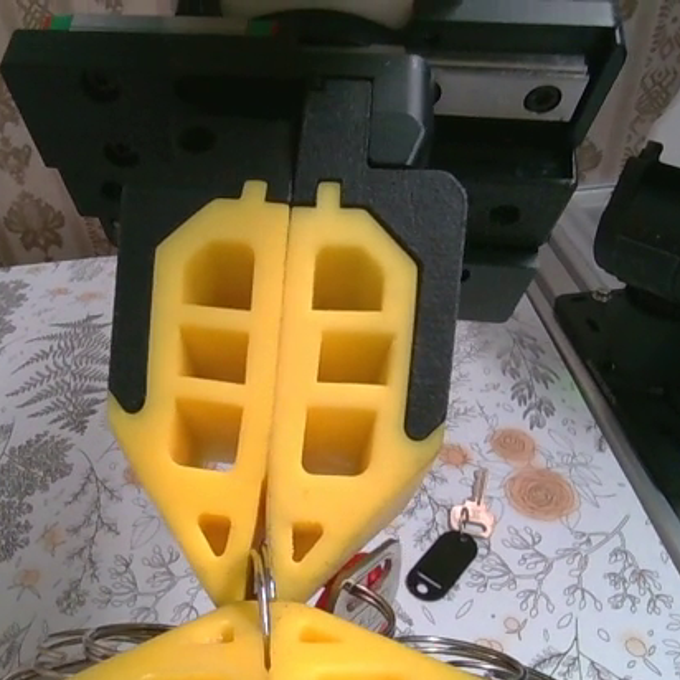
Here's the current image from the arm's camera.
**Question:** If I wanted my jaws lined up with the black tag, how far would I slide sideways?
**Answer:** Right: 95 millimeters

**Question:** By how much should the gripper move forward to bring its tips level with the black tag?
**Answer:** Approx. 198 millimeters

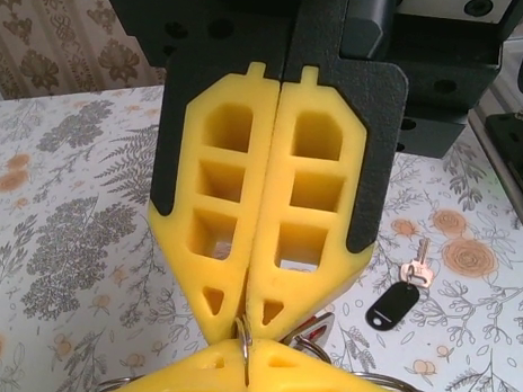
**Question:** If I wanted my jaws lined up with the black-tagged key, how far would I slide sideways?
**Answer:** Right: 108 millimeters

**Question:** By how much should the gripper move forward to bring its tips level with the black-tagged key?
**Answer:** Approx. 185 millimeters

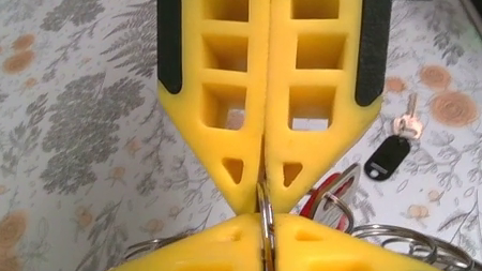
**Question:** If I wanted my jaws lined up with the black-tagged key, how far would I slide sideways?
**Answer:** Right: 104 millimeters

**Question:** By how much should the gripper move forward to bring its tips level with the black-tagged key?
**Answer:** Approx. 211 millimeters

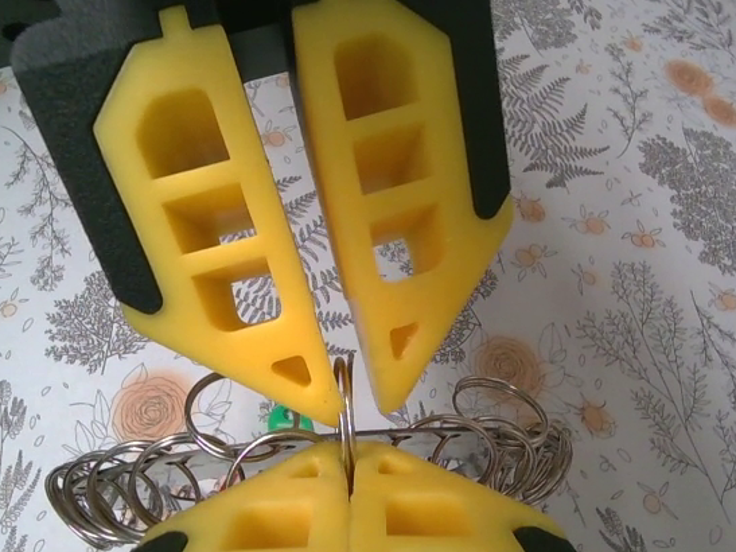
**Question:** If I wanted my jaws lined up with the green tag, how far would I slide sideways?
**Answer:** Left: 33 millimeters

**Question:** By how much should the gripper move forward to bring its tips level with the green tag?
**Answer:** Approx. 142 millimeters

